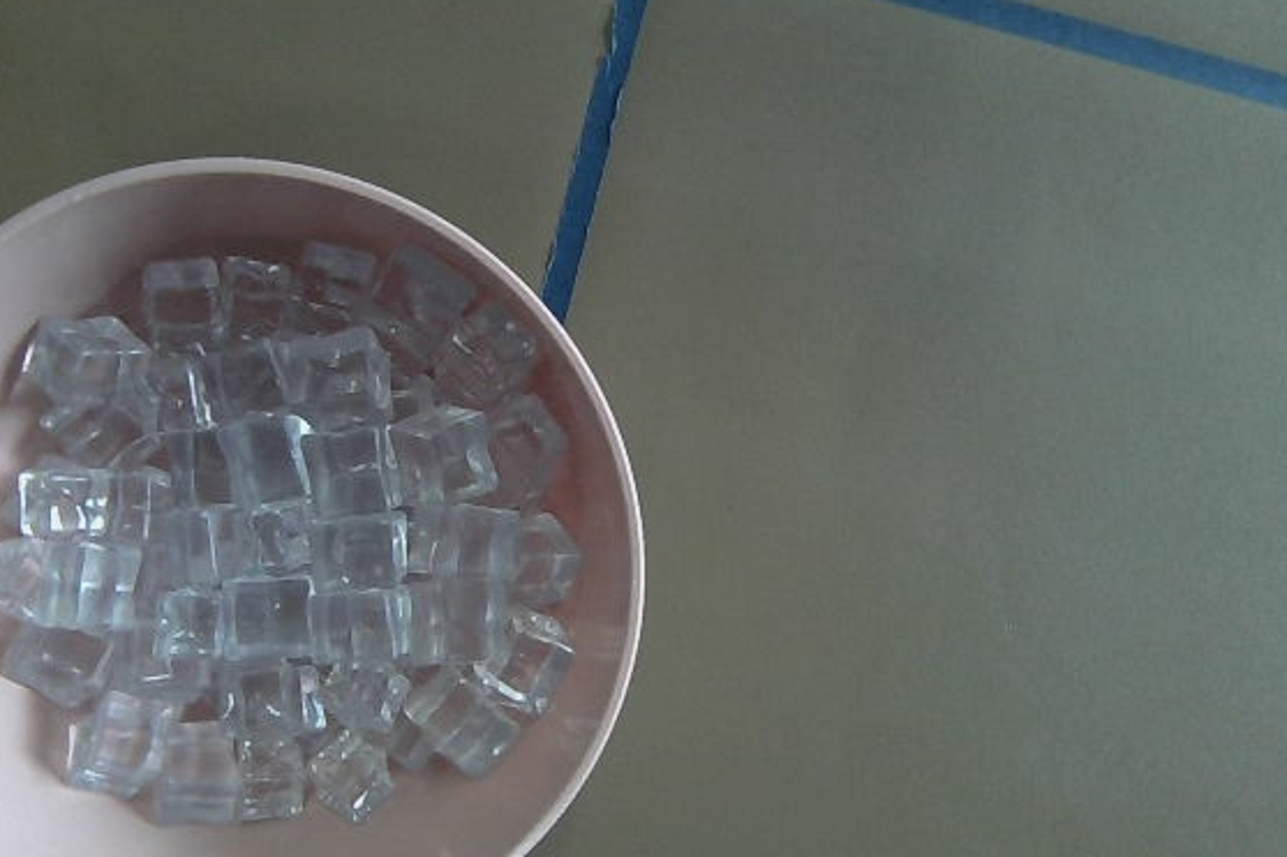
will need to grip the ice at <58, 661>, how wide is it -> Maybe 29 mm.
